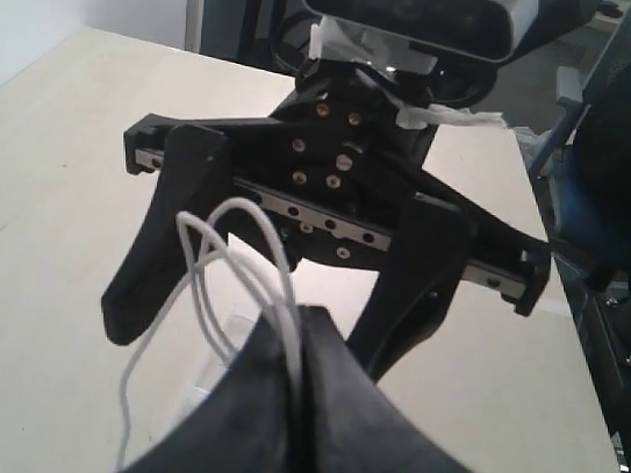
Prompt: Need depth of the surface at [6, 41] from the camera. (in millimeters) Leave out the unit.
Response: 689

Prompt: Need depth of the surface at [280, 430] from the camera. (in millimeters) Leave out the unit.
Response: 75

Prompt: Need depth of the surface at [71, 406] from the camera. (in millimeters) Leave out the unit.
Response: 418

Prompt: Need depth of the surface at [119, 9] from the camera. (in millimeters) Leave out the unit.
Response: 995

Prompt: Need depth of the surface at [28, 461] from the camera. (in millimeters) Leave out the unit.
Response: 384

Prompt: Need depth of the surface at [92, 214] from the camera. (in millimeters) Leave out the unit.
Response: 567

